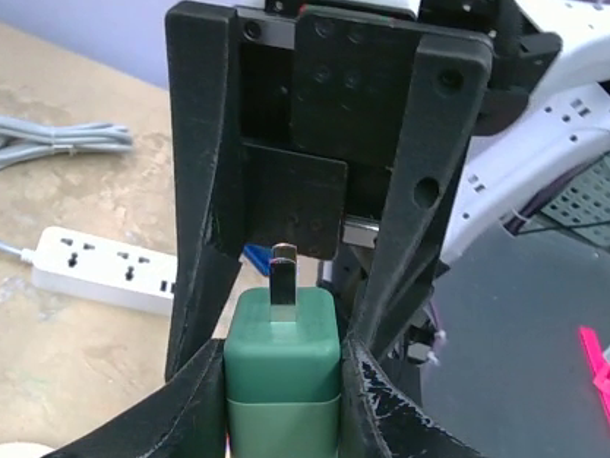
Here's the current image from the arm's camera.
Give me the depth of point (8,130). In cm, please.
55.7

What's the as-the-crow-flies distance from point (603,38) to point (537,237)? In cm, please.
61.6

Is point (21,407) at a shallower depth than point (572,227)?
Yes

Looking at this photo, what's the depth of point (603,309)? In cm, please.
86.7

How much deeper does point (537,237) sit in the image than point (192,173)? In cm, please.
73.1

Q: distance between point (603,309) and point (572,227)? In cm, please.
15.4

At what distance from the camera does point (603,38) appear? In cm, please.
34.6

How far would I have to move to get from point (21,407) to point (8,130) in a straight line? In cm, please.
26.9

